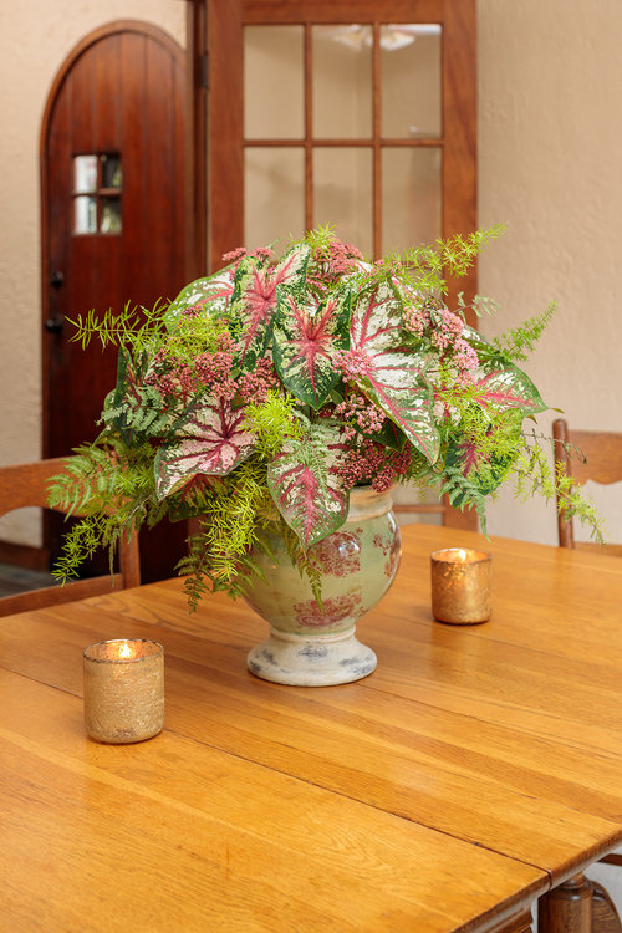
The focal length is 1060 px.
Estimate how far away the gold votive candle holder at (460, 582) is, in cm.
126.1
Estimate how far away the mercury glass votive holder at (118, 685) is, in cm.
91.2
